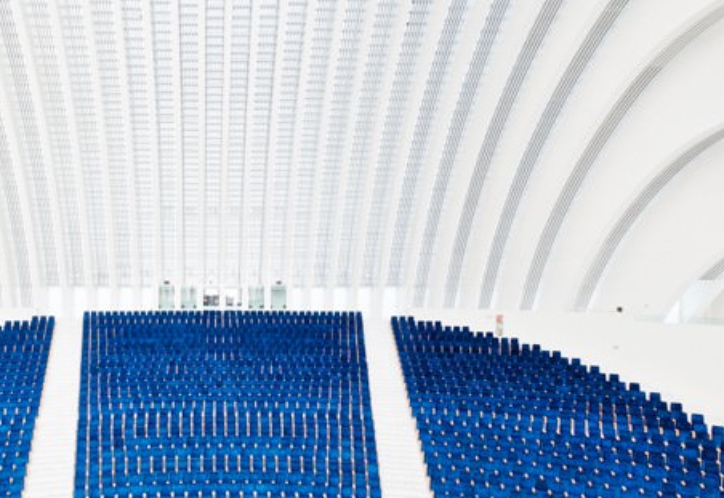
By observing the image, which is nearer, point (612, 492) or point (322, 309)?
point (612, 492)

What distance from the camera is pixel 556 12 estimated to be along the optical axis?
666 inches

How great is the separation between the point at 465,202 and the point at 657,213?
5.09 metres

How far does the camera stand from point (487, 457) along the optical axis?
1255 cm

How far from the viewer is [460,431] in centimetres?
1349

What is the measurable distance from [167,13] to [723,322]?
14.9 metres

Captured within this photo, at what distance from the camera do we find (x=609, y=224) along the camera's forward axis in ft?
60.7

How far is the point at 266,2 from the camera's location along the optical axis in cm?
1703

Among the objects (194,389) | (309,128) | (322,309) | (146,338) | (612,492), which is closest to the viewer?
(612,492)

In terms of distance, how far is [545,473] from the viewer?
11971 mm

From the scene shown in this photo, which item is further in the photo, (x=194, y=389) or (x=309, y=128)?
(x=309, y=128)

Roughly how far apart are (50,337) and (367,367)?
8.70 m

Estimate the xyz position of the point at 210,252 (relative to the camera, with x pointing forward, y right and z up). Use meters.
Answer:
(22.59, -5.43, -0.16)

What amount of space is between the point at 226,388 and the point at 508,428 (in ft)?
19.4

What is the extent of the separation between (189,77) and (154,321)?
22.7 ft

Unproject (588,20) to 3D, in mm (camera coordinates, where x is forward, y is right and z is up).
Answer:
(15981, 4609, 4837)

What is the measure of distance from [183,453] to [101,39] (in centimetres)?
1127

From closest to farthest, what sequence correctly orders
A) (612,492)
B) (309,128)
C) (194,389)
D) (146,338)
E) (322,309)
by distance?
(612,492) < (194,389) < (146,338) < (309,128) < (322,309)

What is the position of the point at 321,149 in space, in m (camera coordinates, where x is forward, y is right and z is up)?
(20.50, -1.46, 2.92)

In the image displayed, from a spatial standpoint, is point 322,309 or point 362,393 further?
point 322,309

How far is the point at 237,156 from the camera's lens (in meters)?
20.6

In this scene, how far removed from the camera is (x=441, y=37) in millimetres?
18375

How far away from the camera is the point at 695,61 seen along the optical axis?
51.4 feet
